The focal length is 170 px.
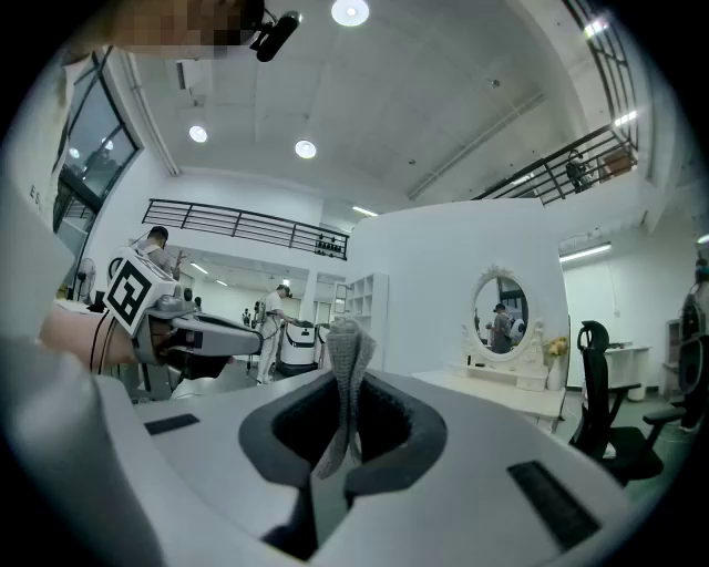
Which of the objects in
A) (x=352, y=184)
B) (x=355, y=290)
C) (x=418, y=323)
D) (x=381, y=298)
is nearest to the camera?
(x=418, y=323)

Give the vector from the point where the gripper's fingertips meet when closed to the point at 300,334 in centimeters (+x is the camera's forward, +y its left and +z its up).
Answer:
(288.6, 95.4, -87.2)

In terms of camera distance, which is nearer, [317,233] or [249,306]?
[317,233]

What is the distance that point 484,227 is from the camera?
1198mm

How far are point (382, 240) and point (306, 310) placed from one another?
232.6 centimetres

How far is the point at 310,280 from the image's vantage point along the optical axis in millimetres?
3991

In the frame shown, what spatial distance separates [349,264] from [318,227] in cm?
134.7

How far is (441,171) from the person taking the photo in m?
4.011

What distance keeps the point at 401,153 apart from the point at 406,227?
319.5cm

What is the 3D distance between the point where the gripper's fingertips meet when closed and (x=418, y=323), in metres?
1.859

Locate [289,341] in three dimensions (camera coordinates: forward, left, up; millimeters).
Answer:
(2929, 1163, -1045)

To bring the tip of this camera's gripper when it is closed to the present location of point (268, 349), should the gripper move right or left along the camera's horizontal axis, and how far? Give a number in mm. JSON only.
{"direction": "left", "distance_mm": 1440}

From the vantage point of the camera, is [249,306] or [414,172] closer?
[414,172]

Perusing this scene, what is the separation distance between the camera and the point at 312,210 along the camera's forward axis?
4594mm

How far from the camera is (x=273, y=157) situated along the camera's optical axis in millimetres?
3790

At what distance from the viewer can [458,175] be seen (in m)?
3.997

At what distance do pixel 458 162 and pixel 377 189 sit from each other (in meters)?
2.601

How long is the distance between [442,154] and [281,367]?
21.137ft

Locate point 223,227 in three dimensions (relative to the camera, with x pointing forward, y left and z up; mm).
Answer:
(3338, 3110, 1406)

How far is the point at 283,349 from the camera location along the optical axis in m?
2.934

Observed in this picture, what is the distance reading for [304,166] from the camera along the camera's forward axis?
164.08 inches

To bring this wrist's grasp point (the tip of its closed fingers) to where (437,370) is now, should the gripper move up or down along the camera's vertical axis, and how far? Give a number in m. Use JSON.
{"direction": "down", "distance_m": 0.660}

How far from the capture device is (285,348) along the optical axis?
9.584 feet

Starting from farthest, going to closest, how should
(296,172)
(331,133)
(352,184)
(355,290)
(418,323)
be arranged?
(352,184) → (296,172) → (331,133) → (355,290) → (418,323)

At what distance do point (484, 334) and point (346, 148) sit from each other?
5.051 meters

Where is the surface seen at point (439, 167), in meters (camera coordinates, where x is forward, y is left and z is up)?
(3.997, -2.563, 3.474)

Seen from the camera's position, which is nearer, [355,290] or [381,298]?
[381,298]
